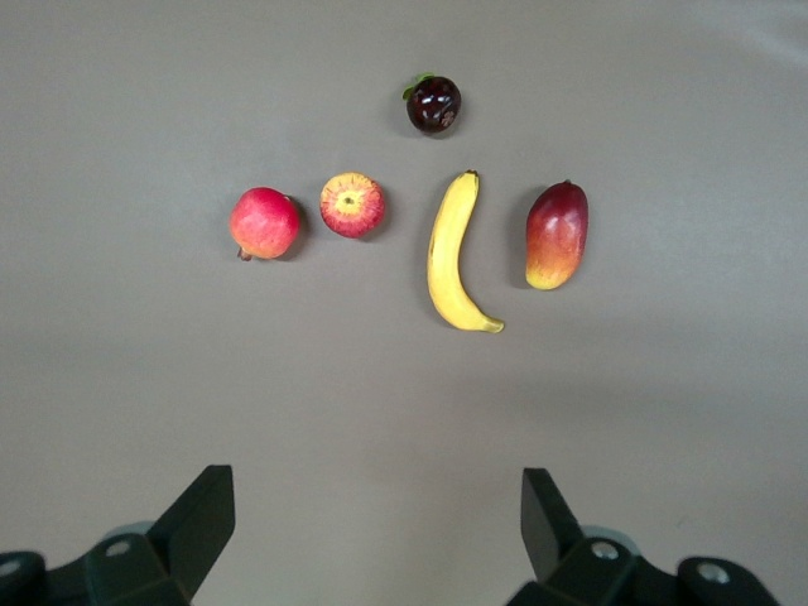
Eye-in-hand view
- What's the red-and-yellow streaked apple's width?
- I'd say 0.070 m.
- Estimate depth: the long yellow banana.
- It's about 0.559 m away.
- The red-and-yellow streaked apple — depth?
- The camera is 0.530 m from the red-and-yellow streaked apple.
